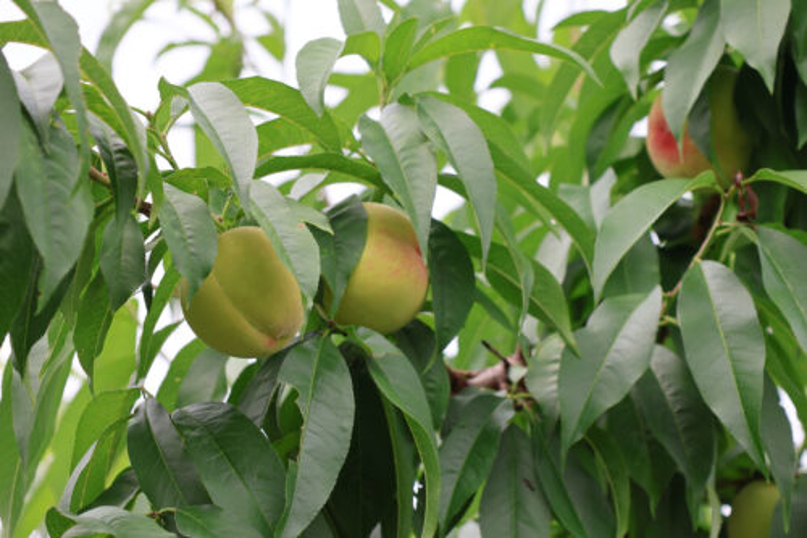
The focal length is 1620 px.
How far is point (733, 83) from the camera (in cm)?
101.6
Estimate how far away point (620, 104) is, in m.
1.102
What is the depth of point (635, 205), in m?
0.897
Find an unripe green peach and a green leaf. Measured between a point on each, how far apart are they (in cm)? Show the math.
Unripe green peach: pixel (246, 298), depth: about 78.2 cm
Green leaf: pixel (725, 349), depth: about 84.0 cm
Offset in the image plane: about 24.4 cm
Depth offset = 84.0 - 78.2 = 5.8 cm
Total distance = sqrt(offset in the image plane^2 + depth offset^2) = sqrt(24.4^2 + 5.8^2) = 25.1 cm
